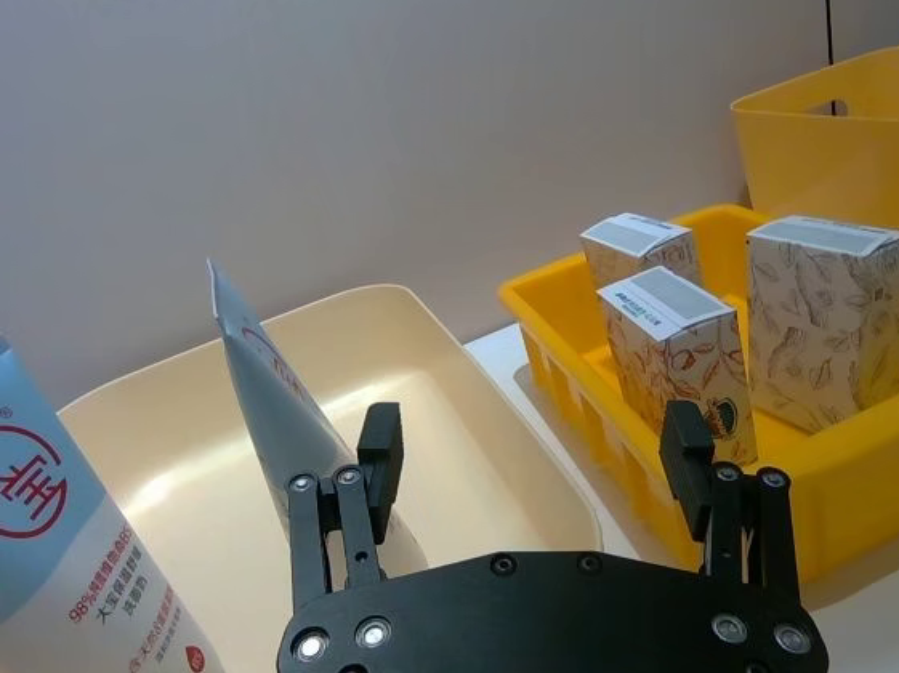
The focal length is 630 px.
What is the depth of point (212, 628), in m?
0.31
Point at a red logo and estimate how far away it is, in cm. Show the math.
Location: (34, 486)
Opposite edges: (33, 433), (33, 535)
Size in pixels = 535 - 433 = 102 px
Physical size ≈ 3.4 cm
Distance from the camera = focal length · physical size / size in pixels = 630 · 3.4 / 102 = 21.0 cm
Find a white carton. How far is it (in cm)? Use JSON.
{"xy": [827, 281], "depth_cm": 27.5}
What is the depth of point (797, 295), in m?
0.29
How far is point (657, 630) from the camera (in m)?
0.12
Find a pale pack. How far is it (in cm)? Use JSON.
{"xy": [90, 612], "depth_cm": 20.0}
